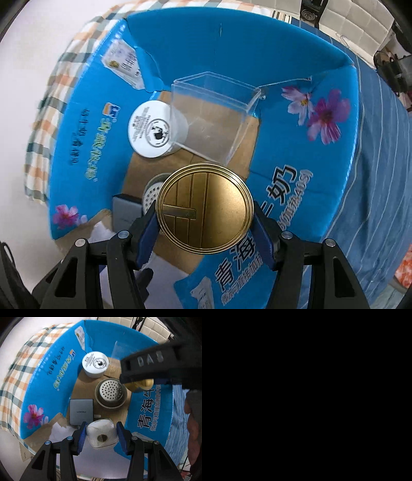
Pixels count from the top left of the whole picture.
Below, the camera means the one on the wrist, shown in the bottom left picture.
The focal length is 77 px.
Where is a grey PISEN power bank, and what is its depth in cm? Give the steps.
Position in the image: (81, 411)
Edges: (69, 412), (93, 412)
Size in pixels = 93 − 69 = 24 px
True size ≈ 5.3 cm
Depth = focal length × true size / size in pixels = 77 × 5.3 / 24 = 17.0 cm
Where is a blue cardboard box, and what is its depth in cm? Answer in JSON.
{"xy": [59, 377], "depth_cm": 14.7}
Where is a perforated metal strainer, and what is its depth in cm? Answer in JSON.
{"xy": [110, 393], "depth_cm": 15.3}
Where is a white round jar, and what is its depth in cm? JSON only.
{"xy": [95, 364], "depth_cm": 17.7}
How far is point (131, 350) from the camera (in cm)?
19.1
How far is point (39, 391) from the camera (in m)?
0.106
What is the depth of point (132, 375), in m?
0.060
